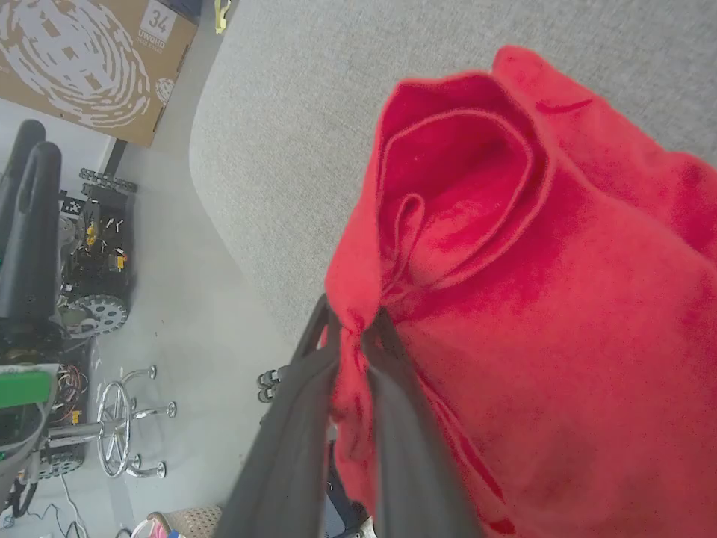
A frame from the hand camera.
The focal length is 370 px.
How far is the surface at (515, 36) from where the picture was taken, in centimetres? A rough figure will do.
16 cm
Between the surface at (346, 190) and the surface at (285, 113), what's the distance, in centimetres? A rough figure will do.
9 cm
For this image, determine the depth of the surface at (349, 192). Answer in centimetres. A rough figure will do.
22 cm
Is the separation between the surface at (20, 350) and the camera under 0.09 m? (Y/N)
N
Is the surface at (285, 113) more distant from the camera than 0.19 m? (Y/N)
Y
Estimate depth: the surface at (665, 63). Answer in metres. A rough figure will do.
0.13 m
